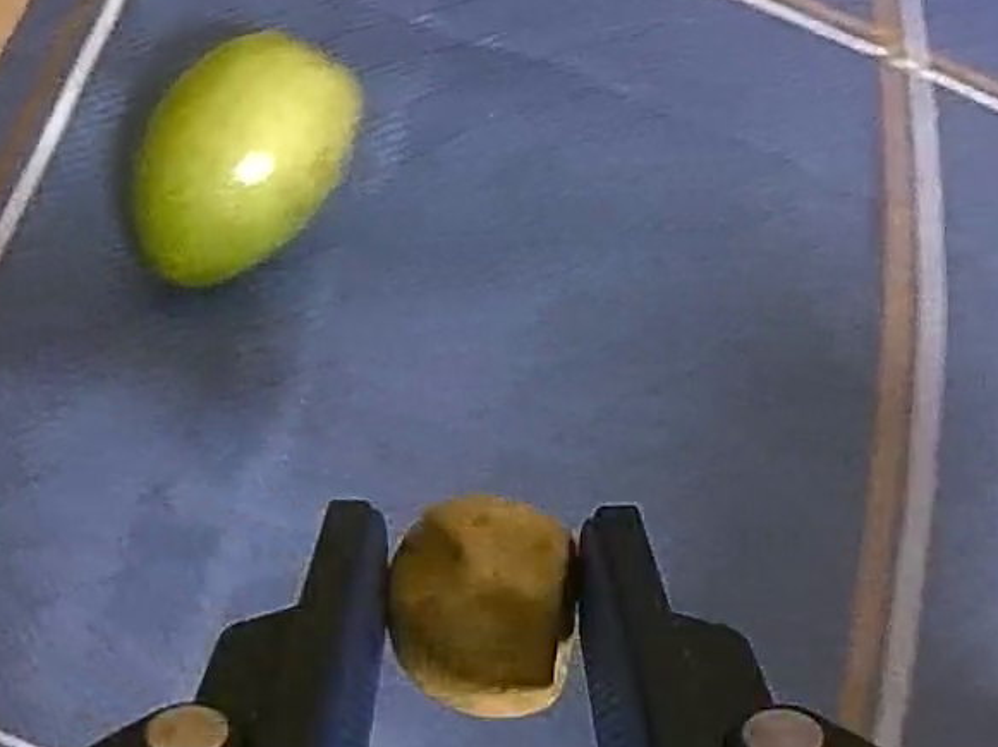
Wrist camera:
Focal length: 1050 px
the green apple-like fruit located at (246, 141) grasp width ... 0.035 meters
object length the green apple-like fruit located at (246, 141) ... 0.051 meters
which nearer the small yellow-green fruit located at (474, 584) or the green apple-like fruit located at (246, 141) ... the small yellow-green fruit
